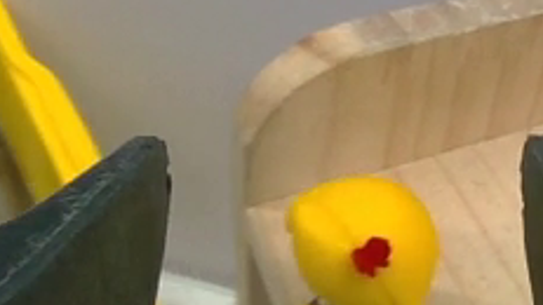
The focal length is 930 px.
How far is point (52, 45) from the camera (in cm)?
63.8
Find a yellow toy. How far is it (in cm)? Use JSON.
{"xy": [360, 231], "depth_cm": 20.7}
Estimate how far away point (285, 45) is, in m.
0.585
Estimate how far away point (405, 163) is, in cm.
29.3
